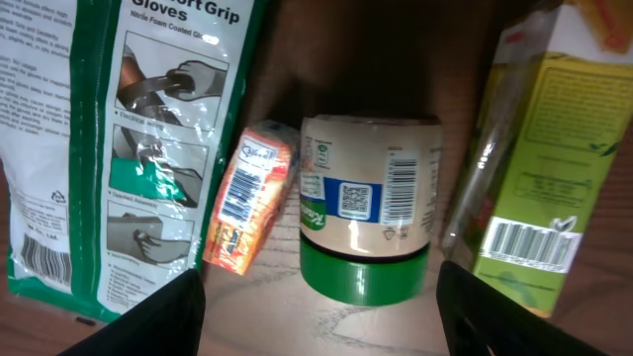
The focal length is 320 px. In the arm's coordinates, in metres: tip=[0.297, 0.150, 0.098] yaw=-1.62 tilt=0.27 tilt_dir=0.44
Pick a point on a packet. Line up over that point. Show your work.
Packet: at (258, 179)
Spot straight below the gripper: (328, 236)
Error right in the image ≈ -0.035 m
Error up in the image ≈ 0.021 m
Image right, in the arm's axes = (cos(yaw), sin(yaw)) = (cos(-1.62), sin(-1.62)) = (-0.049, -0.999)
Image up, in the arm's axes = (-sin(yaw), cos(yaw)) = (0.999, -0.049)
Move = error right × image right + error up × image up = -0.035 × (-0.049, -0.999) + 0.021 × (0.999, -0.049) = (0.023, 0.034) m
New position = tip + move = (0.297, 0.150) + (0.023, 0.034) = (0.320, 0.184) m
Length of the move = √(0.023² + 0.034²) = 0.041 m
Lined up already (within 0.02 m)? 0.041 ≥ 0.02, so no
